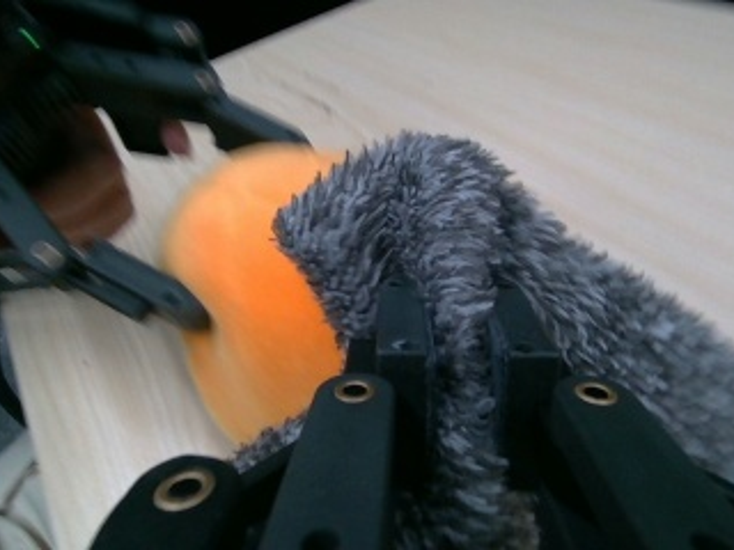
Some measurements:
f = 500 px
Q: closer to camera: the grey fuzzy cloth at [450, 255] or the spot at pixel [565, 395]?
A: The closer one is the spot at pixel [565, 395].
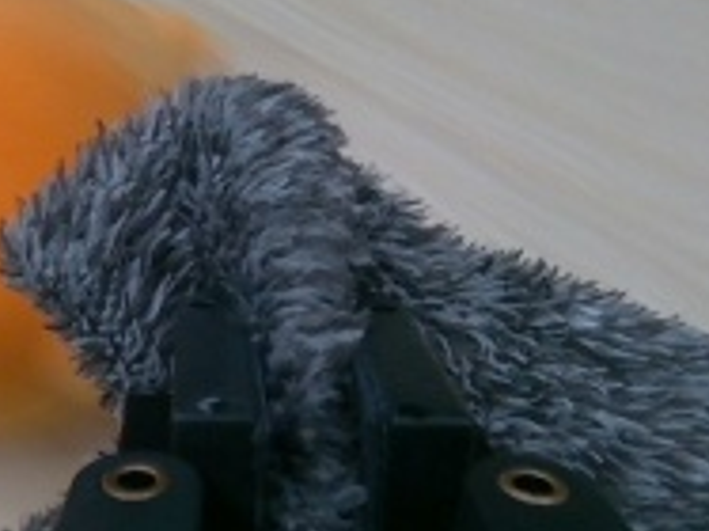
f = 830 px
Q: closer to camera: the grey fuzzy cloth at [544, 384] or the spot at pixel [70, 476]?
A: The closer one is the grey fuzzy cloth at [544, 384].
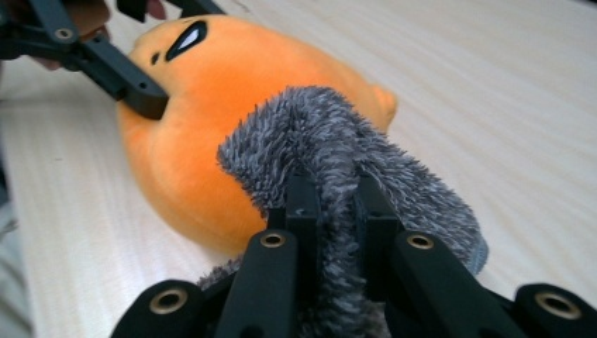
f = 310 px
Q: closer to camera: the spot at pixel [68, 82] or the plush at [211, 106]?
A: The closer one is the plush at [211, 106].
